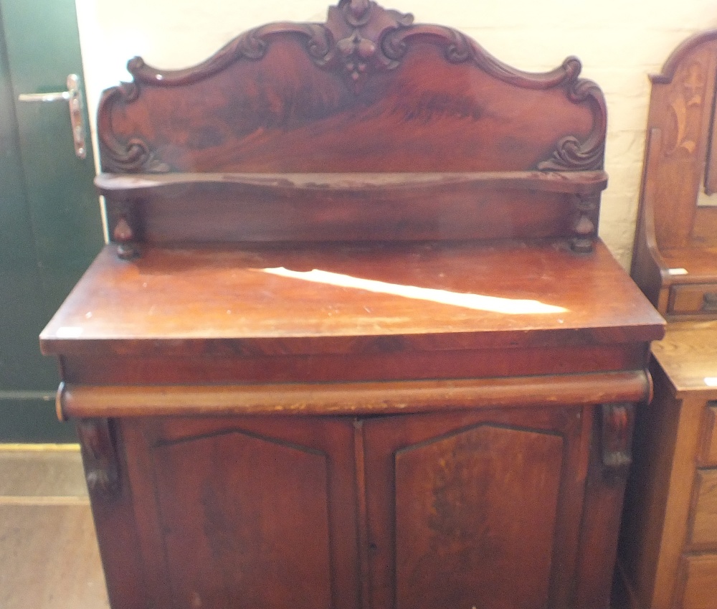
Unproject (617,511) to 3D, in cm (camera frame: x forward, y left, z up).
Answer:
(142, -52, -42)

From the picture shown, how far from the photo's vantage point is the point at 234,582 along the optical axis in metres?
1.43

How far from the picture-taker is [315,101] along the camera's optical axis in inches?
60.2

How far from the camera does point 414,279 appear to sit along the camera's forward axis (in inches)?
55.6

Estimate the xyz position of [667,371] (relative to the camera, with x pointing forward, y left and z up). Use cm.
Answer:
(137, -60, -13)

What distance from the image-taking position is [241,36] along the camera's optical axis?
1472mm

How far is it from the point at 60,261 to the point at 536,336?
56.0 inches

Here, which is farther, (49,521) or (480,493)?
(49,521)

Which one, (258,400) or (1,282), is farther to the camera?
(1,282)

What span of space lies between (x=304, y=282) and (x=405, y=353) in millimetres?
277

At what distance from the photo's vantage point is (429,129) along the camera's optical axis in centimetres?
156

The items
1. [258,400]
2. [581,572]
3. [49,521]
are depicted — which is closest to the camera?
[258,400]

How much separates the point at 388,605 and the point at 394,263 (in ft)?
2.34

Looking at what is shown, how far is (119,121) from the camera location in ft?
4.98

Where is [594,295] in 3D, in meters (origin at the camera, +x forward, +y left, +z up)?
(1.34, -0.45, 0.02)

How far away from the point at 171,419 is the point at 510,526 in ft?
2.28

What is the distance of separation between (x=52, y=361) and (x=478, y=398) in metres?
1.47

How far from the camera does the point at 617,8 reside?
1.53 m

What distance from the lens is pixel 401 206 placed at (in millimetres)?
1607

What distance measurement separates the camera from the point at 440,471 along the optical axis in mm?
1344

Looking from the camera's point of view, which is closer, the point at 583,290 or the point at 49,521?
the point at 583,290

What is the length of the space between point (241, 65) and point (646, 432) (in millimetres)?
1167

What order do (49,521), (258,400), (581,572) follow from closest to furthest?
(258,400), (581,572), (49,521)
